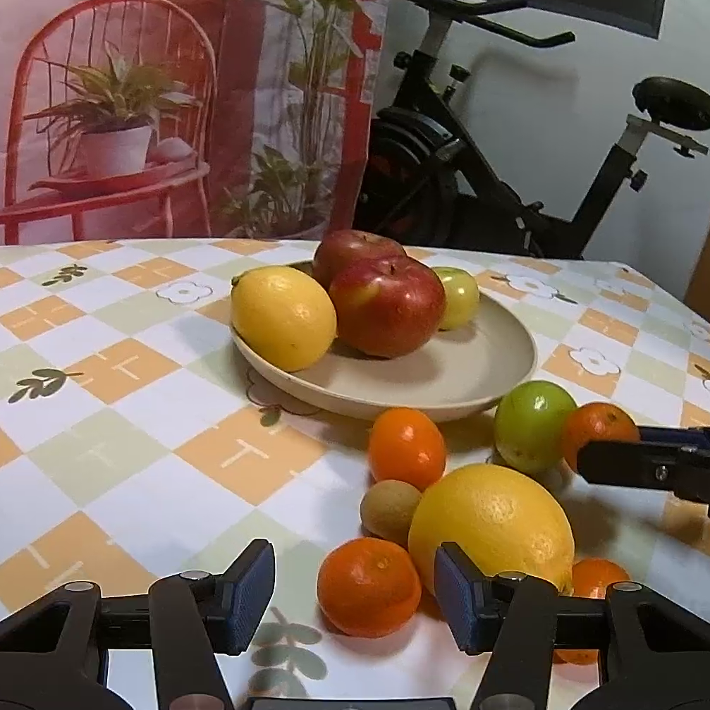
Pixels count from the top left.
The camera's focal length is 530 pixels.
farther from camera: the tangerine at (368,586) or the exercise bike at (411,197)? the exercise bike
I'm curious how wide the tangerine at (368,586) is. 3.5 cm
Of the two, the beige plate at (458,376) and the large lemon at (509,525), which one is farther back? the beige plate
